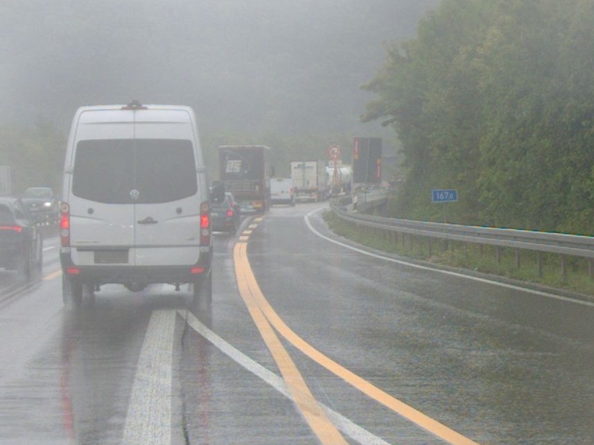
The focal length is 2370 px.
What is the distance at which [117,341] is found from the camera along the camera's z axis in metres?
29.9

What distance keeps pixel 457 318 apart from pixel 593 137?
21.0ft

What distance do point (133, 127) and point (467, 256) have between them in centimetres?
2135

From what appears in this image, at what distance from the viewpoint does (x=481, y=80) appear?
75.5 meters

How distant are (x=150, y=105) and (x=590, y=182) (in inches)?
1082

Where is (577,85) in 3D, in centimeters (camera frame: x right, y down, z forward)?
(677, -331, 5794)

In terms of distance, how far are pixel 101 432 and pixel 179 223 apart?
9.18 feet

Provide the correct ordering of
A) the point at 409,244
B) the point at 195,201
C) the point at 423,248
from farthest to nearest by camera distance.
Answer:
1. the point at 409,244
2. the point at 423,248
3. the point at 195,201

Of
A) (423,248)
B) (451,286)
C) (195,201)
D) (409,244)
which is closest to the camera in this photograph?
(195,201)

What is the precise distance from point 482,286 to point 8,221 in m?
14.3

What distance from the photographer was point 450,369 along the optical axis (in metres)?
51.4

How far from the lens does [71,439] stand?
97.4ft

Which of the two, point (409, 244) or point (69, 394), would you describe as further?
point (409, 244)

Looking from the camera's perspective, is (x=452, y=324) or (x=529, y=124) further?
(x=529, y=124)

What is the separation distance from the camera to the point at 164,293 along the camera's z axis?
29978 millimetres

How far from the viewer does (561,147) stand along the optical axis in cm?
6071

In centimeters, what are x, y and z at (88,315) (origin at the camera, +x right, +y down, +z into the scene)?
(-262, 116, 2970)

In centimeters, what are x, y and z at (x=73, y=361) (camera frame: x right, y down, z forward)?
(-284, 176, 3010)

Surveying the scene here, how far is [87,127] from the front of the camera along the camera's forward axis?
29.9m

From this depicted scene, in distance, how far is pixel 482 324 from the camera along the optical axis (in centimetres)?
5161

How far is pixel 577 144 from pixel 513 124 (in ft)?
35.9

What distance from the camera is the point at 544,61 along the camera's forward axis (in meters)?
59.6

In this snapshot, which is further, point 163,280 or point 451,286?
point 451,286
